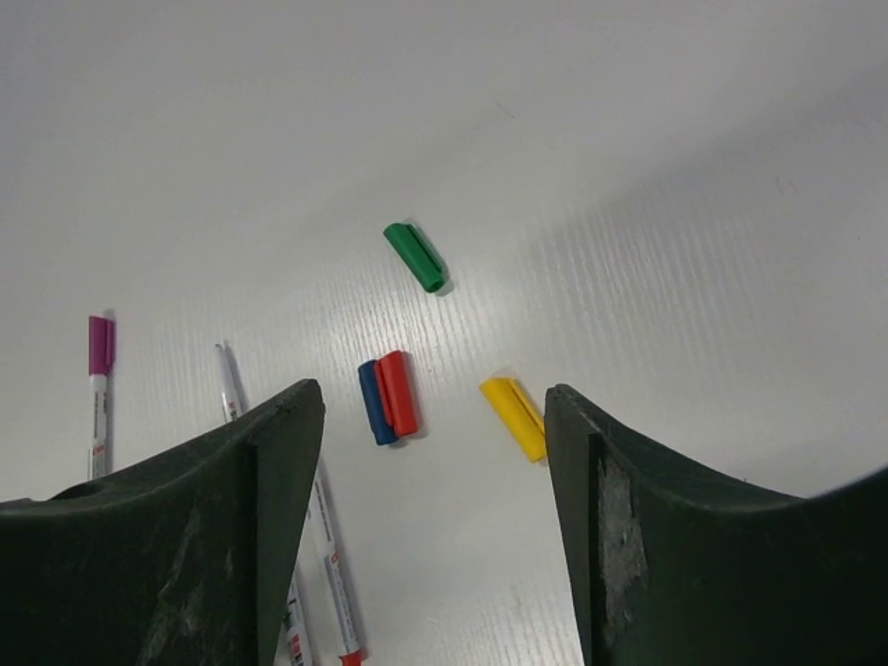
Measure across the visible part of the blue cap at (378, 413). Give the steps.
Physical size: about 4.1 cm
Edges: (364, 362), (386, 442)
Apparent size = sqrt((386 - 364)^2 + (442 - 362)^2) = 83 px
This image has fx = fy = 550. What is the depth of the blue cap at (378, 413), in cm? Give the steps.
Depth = focal length * physical size / apparent size = 550 * 4.1 / 83 = 27.2 cm
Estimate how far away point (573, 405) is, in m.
0.120
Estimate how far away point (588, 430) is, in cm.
10.4
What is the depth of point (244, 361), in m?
0.319
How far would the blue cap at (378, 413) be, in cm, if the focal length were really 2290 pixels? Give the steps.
Depth = focal length * physical size / apparent size = 2290 * 4.1 / 83 = 113.1 cm
